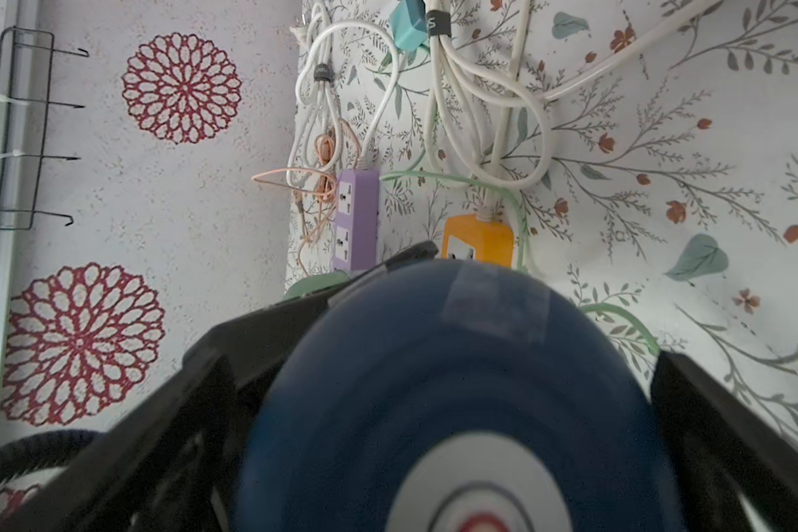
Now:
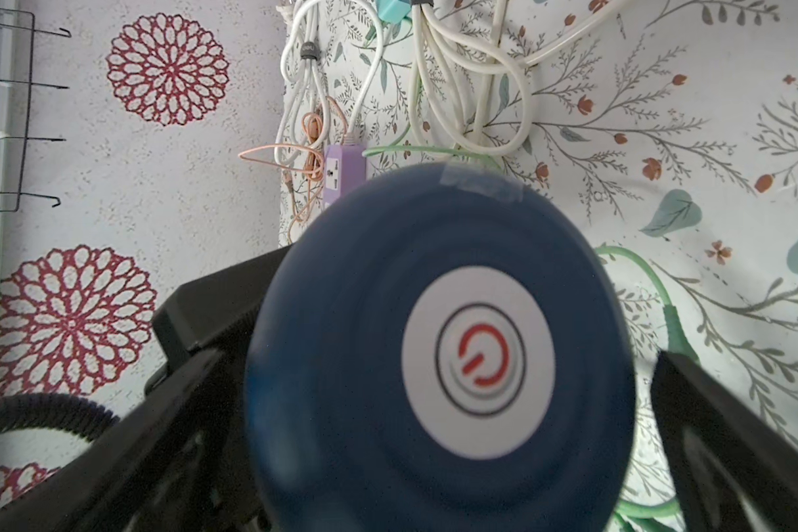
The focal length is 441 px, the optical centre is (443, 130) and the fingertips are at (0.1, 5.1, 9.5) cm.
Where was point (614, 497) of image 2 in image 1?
out of view
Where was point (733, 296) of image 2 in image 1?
[762, 347]
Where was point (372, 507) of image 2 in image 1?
out of view
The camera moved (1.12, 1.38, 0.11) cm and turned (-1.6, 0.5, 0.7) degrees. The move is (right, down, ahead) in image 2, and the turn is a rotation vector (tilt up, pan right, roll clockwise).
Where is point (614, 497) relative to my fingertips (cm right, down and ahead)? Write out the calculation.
Match in image 1: out of view, so can't triangulate
Depth by eye ~ 7.8 cm
Right of the camera ~ 3.0 cm
Down from the camera ~ 6.1 cm
Offset = (right, down, depth) - fingertips = (3.0, 6.1, 7.8) - (0.1, 5.1, 9.5) = (2.9, 1.0, -1.7) cm
Is that point where the fingertips would close? maybe
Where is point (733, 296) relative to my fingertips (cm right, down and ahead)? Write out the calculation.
Match in image 1: (762, 347)
Lens distortion: small, but non-square pixels can throw off triangulation
Depth by eye ~ 21.1 cm
Right of the camera ~ 13.9 cm
Down from the camera ~ 7.4 cm
Offset = (right, down, depth) - fingertips = (13.9, 7.4, 21.1) - (0.1, 5.1, 9.5) = (13.8, 2.3, 11.6) cm
Is that point where the fingertips would close? no
